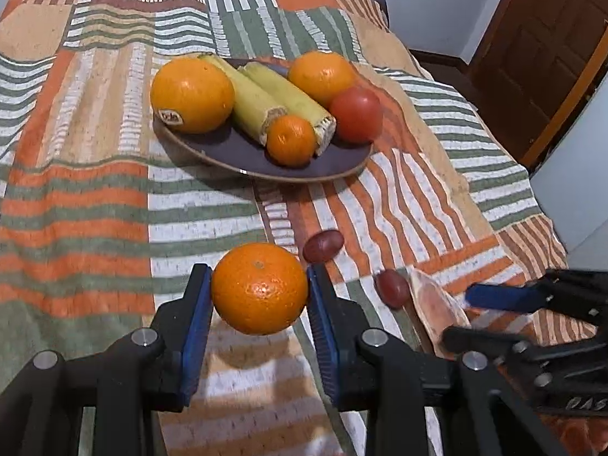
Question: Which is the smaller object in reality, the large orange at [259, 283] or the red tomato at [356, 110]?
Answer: The large orange.

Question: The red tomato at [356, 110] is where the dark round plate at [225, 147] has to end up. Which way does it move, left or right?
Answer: Right.

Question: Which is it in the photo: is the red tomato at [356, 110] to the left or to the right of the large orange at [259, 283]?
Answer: Right.

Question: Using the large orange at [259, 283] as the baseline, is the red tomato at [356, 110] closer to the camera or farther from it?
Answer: Farther.

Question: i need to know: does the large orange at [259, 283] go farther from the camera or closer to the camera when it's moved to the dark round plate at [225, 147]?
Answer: Farther.

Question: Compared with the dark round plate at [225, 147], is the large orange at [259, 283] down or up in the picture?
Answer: Down.

